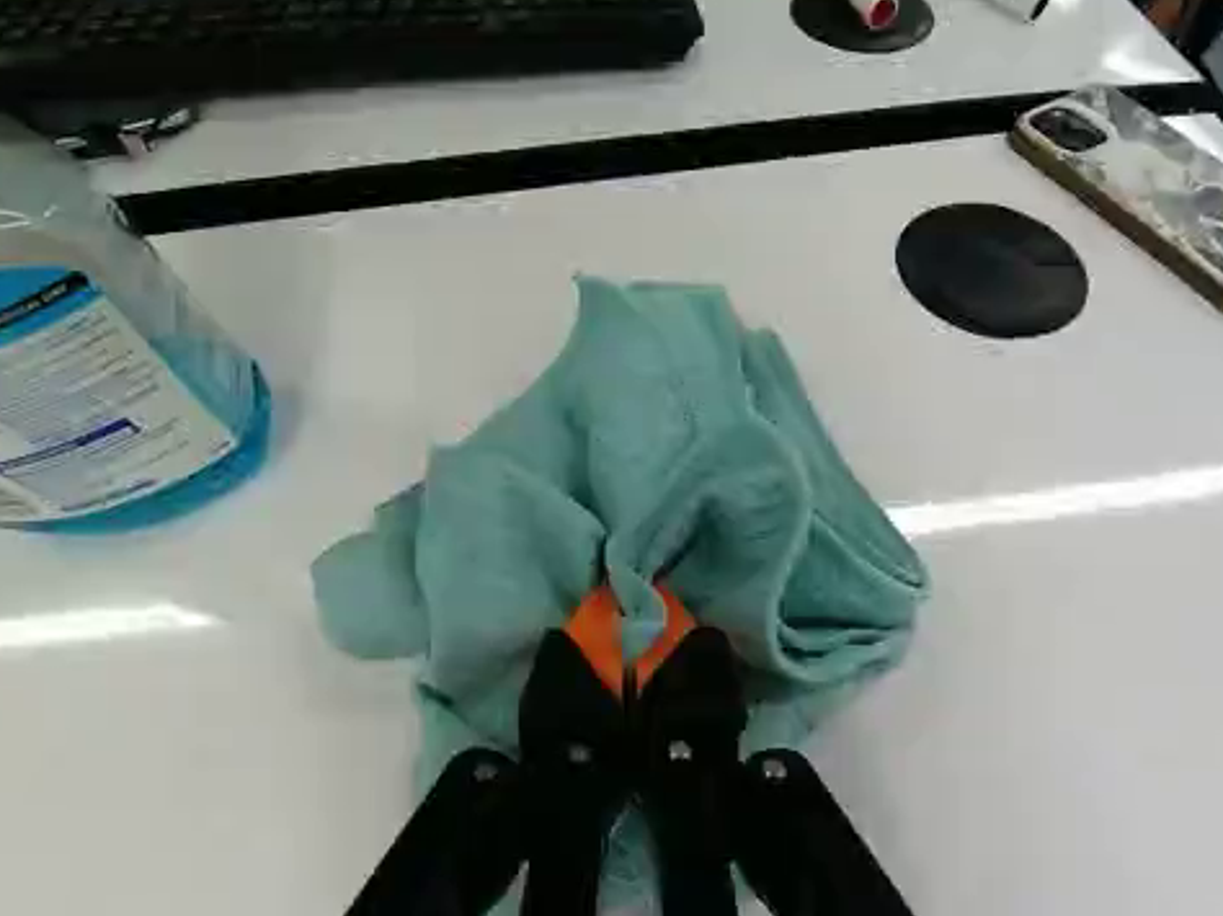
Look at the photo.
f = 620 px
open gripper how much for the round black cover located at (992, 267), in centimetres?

9.1 cm

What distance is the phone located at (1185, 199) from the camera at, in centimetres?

30.7 cm

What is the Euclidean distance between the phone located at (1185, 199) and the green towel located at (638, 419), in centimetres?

34.3 cm

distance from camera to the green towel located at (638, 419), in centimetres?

16.2 cm

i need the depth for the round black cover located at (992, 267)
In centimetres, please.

29.9 cm

